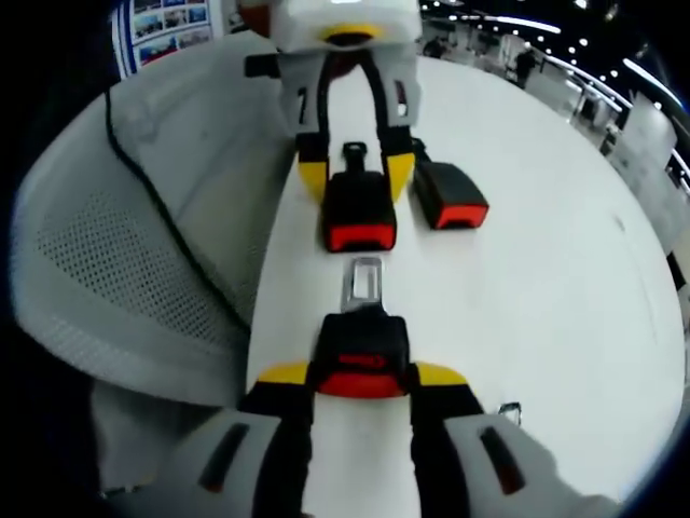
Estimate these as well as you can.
pixel column 442, row 299 observed depth:
0.151 m
farther-by pixel column 472, row 317 vs pixel column 161, row 277:
0.040 m
shallower of pixel column 384, row 118 and pixel column 488, row 196:
pixel column 384, row 118
viewer distance to pixel column 497, row 277:
0.158 m
pixel column 395, row 313 depth value:
0.147 m
direct distance pixel column 442, row 299–pixel column 472, row 317:
0.027 m
pixel column 488, row 196 to pixel column 161, row 277 dist:
0.296 m
